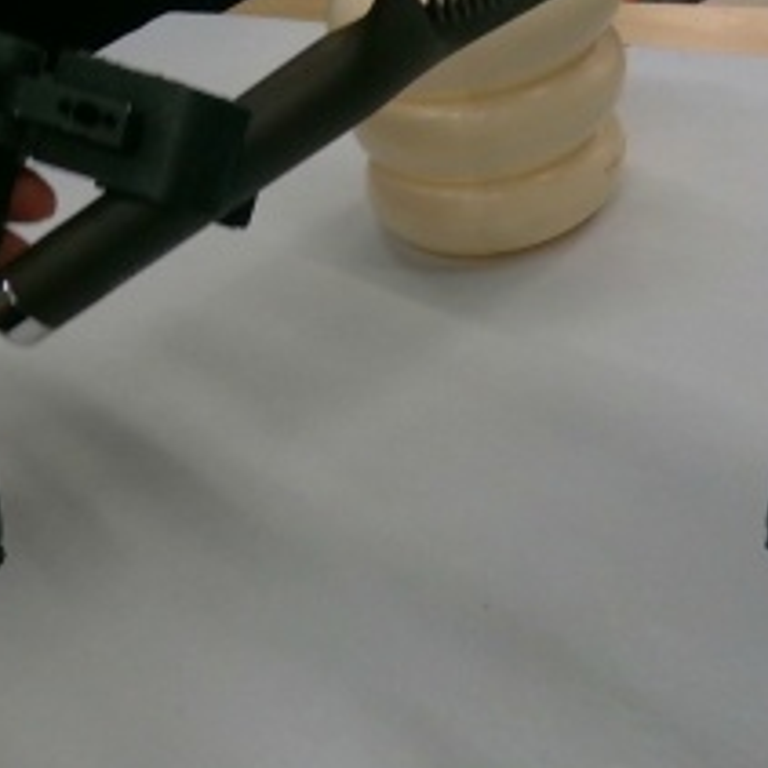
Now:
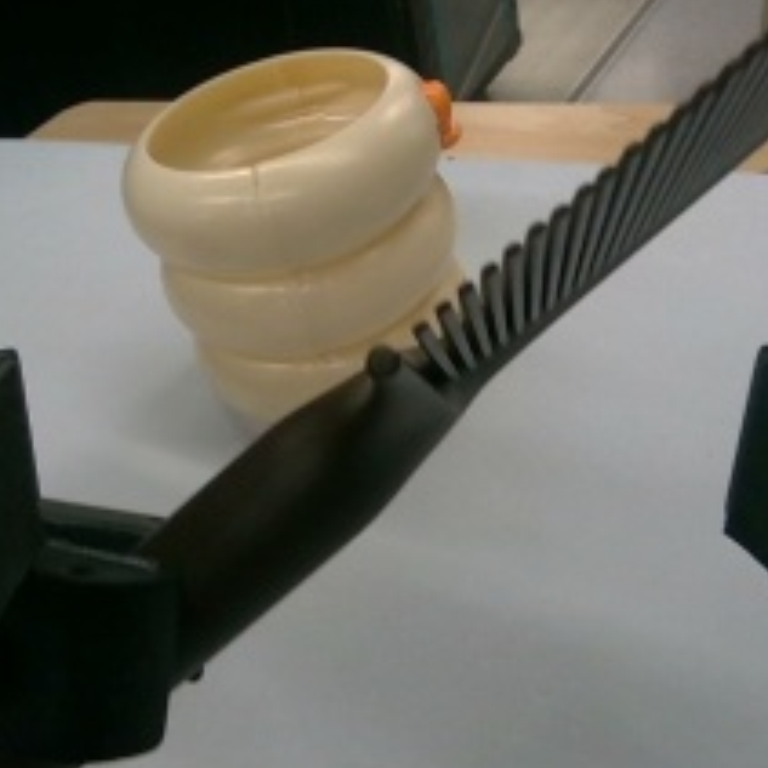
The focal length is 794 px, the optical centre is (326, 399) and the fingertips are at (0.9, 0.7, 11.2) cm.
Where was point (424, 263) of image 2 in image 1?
[585, 110]
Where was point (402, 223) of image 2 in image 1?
[572, 65]
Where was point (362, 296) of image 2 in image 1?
[526, 127]
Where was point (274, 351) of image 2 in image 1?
[440, 175]
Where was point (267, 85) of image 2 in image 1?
out of view
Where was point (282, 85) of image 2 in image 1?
out of view
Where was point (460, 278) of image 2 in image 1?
[620, 136]
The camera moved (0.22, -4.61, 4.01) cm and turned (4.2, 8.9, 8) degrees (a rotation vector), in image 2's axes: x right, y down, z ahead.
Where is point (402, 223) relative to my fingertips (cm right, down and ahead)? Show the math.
Match in image 1: (572, 65)
Lens distortion: small
Corrected for the turn = (572, 65) rotated by (-4.2, -8.9, -8) degrees = (396, 120)
Shift in y = 120 − 223 = -103 px
Pixels from centre = 120 − 399 = -279 px
Depth = (focal length × move down − pixels from centre × move ahead) ÷ shift = (794 × (-4.61) − (-279) × 4.01) ÷ (-103) = (-3660.34 − (-1118.79)) ÷ (-103) = -2541.55 ÷ (-103) = 24.7 cm
Right of the camera = (x − centre x) × depth ÷ focal length = (402 − 326) × 24.7 ÷ 794 = 2.4 cm
Down from the camera = (y − centre y) × depth ÷ focal length = (223 − 399) × 24.7 ÷ 794 = -5.5 cm
From the fingertips = (right, down, depth) − fingertips = (2.4, -5.5, 24.7) − (0.9, 0.7, 11.2) = (1.5, -6.2, 13.5) cm
Would the fingertips close on that exact spot? no
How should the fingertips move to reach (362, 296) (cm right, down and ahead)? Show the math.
Match in image 1: (526, 127)
Lens distortion: small
Corrected for the turn = (526, 127) rotated by (-4.2, -8.9, -8) degrees = (362, 180)
Shift in y = 180 − 296 = -116 px
Pixels from centre = 180 − 399 = -219 px
Depth = (focal length × move down − pixels from centre × move ahead) ÷ shift = (794 × (-4.61) − (-219) × 4.01) ÷ (-116) = (-3660.34 − (-878.19)) ÷ (-116) = -2782.15 ÷ (-116) = 24.0 cm
Right of the camera = (x − centre x) × depth ÷ focal length = (362 − 326) × 24.0 ÷ 794 = 1.1 cm
Down from the camera = (y − centre y) × depth ÷ focal length = (296 − 399) × 24.0 ÷ 794 = -3.1 cm
From the fingertips = (right, down, depth) − fingertips = (1.1, -3.1, 24.0) − (0.9, 0.7, 11.2) = (0.2, -3.8, 12.8) cm
Would the fingertips close on that exact spot? no
